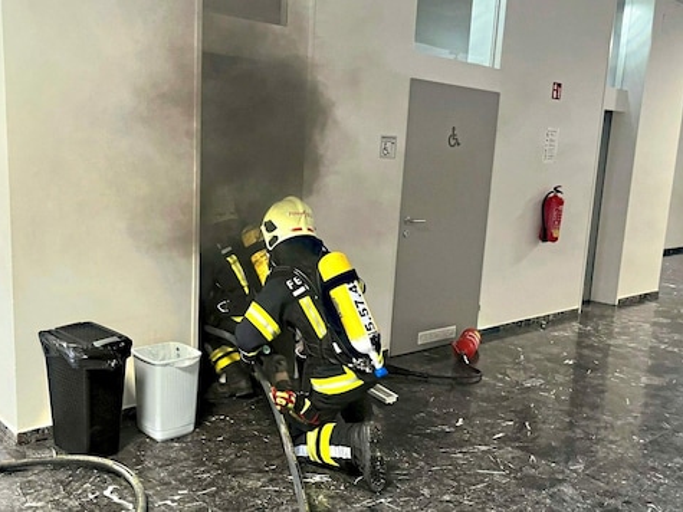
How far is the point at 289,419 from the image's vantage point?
10.1ft

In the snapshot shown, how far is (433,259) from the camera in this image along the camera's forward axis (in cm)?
473

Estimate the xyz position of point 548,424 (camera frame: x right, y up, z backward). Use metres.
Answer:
(1.11, -0.91, -3.54)

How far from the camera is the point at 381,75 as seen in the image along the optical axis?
13.5ft

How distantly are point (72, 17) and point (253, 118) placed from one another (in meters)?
1.14

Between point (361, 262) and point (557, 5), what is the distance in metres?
2.76

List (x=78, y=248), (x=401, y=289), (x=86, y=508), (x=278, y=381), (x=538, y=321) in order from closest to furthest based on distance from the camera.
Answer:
(x=86, y=508), (x=78, y=248), (x=278, y=381), (x=401, y=289), (x=538, y=321)

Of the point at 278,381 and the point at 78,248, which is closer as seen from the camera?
the point at 78,248

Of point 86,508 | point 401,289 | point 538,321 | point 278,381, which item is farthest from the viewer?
point 538,321

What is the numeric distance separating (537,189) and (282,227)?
3206 millimetres

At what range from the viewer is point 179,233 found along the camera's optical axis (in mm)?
3214

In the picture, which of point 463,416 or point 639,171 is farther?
point 639,171

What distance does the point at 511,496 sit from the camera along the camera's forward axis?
2738mm

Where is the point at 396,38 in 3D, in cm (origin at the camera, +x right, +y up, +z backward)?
(35, 139, -416)

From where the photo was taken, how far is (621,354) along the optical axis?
497 cm

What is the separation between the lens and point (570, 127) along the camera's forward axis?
18.5ft

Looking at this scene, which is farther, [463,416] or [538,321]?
[538,321]

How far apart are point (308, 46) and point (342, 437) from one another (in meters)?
2.22

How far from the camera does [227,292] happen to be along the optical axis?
3.52 m

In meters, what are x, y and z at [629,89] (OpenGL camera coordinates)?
(2.76, 1.60, -6.37)

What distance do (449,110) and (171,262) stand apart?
2.37 meters

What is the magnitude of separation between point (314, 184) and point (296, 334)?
122cm

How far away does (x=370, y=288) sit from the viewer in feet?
14.2
